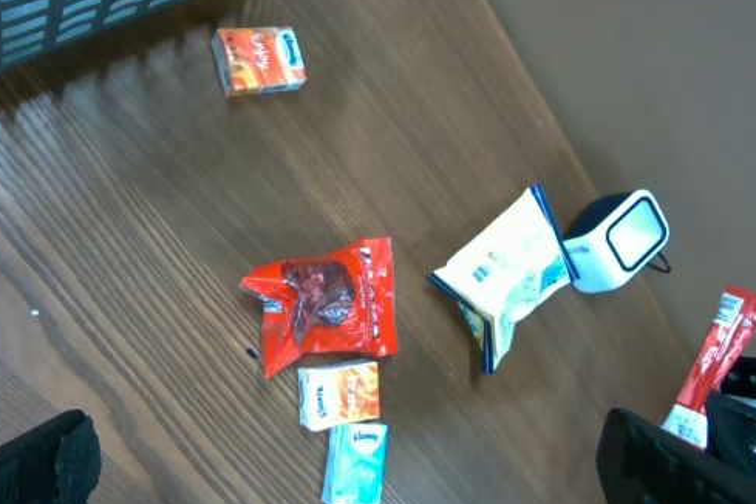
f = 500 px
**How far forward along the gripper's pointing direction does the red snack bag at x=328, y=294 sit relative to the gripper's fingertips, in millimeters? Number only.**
298

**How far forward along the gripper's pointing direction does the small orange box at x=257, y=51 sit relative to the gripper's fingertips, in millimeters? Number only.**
400

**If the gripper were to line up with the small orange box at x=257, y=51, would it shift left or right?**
left

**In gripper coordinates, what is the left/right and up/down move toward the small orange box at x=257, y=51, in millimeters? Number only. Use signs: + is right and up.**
(-80, 43)

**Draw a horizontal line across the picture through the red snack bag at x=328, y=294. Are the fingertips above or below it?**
below

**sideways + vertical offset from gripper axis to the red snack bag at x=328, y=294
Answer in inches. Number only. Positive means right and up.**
(-0.7, -5.6)

